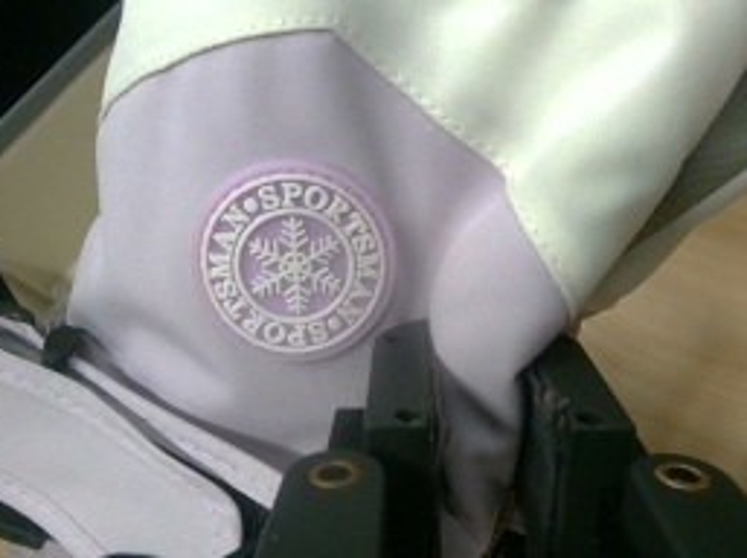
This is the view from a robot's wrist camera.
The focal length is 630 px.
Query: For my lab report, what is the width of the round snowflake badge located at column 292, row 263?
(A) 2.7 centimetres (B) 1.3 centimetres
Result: A
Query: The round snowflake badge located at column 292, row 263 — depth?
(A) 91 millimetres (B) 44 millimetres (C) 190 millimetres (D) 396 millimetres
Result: A
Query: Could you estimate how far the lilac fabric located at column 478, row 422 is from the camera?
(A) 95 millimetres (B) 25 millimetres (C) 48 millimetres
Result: A
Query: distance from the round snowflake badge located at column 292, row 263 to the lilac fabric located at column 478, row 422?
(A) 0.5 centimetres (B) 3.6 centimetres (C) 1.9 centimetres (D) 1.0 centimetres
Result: B
